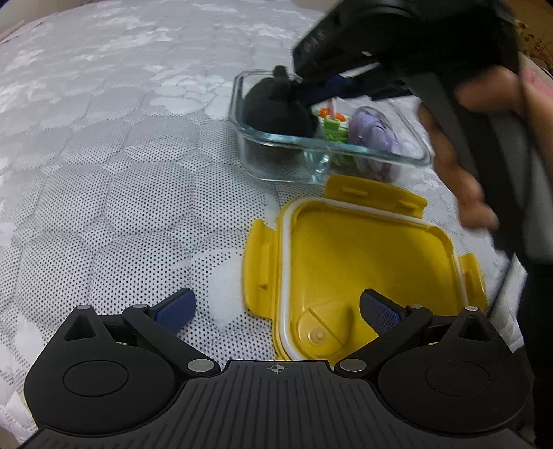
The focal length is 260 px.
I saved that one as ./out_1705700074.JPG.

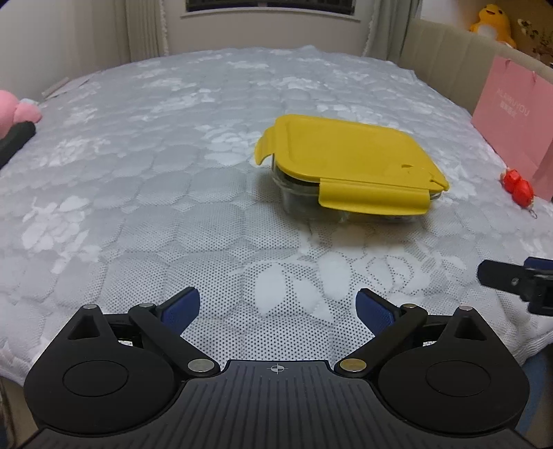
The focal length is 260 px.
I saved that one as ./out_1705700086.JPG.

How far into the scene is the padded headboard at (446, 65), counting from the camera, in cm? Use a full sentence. The distance from the camera to the padded headboard at (446, 65) comes out to 76.5cm.
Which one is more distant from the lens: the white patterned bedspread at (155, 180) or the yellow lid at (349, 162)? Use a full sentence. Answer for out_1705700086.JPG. Between the white patterned bedspread at (155, 180) and the yellow lid at (349, 162), the more distant from the lens is the white patterned bedspread.
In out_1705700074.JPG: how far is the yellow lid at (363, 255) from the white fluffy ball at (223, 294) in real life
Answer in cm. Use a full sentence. The vector from the white fluffy ball at (223, 294) to the yellow lid at (363, 255) has a length of 11.3cm.
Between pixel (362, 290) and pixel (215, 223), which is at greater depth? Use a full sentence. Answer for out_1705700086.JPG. Comparing pixel (215, 223) and pixel (362, 290), the more distant object is pixel (215, 223).
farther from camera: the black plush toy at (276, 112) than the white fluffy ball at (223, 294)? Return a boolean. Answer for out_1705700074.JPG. True
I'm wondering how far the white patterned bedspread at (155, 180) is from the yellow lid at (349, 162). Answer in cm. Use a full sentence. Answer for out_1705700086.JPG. From the yellow lid at (349, 162) to the white patterned bedspread at (155, 180) it is 25.1cm.
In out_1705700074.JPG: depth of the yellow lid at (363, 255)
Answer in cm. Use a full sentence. The yellow lid at (363, 255) appears at a camera distance of 19.9cm.
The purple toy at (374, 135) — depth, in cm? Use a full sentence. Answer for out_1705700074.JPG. Relative to the camera, the purple toy at (374, 135) sits at a depth of 22.8cm.
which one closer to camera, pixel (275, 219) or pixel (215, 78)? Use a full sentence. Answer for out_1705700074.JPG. In the comparison between pixel (275, 219) and pixel (215, 78), the closer to the camera is pixel (275, 219).
